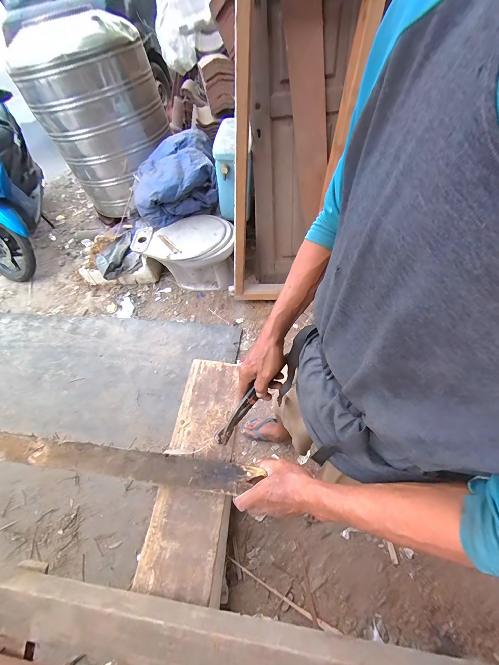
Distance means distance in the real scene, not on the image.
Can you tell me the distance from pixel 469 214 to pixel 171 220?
64.62 inches

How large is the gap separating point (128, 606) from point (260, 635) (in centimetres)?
19.7

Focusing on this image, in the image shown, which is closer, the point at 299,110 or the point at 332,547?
the point at 332,547

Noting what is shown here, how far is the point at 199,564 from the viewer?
44.0 centimetres

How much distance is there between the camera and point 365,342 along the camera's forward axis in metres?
0.274

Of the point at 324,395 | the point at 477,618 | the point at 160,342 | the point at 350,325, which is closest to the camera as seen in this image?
the point at 350,325

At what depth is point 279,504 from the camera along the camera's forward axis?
0.419 meters

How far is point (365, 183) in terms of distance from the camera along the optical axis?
23.9 centimetres

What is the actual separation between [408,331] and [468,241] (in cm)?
7.7

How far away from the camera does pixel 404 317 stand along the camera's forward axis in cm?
20.3

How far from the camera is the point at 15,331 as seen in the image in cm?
169.1

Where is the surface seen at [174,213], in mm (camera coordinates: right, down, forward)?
(-441, -699, 1541)

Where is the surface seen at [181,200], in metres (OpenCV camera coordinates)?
(-0.385, -0.749, 1.487)

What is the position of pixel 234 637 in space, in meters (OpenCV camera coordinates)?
(-0.021, 0.417, 0.359)

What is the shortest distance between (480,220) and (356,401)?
233 millimetres

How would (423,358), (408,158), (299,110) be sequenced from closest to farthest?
(408,158), (423,358), (299,110)

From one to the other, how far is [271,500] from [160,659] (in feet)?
0.804

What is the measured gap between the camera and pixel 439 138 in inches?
6.19

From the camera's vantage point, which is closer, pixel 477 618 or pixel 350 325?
pixel 350 325

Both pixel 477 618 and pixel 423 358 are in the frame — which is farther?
pixel 477 618

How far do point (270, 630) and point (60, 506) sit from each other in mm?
1181

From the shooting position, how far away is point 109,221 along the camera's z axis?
2269 mm

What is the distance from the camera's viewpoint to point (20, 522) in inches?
43.46
